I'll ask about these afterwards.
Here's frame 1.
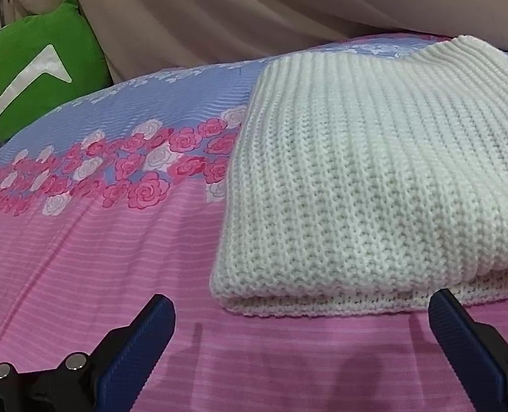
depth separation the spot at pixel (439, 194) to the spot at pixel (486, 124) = 2.3 cm
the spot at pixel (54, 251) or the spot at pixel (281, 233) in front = The spot at pixel (281, 233)
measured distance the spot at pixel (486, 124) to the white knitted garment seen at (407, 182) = 7.3 cm
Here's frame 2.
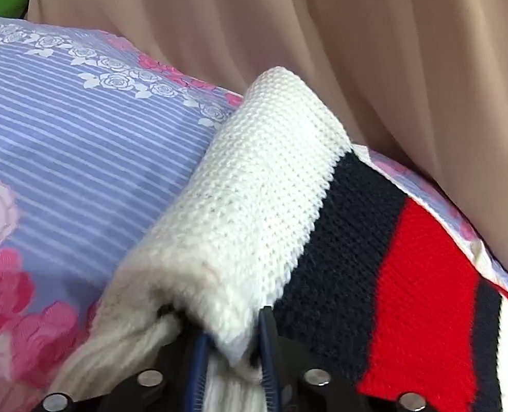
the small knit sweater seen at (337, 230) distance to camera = 16.3 cm
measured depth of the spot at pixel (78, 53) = 19.0 cm
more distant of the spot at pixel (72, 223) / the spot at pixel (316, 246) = The spot at pixel (316, 246)
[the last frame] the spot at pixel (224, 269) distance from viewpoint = 10.7 cm
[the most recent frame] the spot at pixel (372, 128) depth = 33.4 cm
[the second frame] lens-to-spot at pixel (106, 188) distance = 13.8 cm
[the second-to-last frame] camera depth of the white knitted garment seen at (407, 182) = 11.4 cm
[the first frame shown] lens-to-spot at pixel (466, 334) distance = 7.4 cm
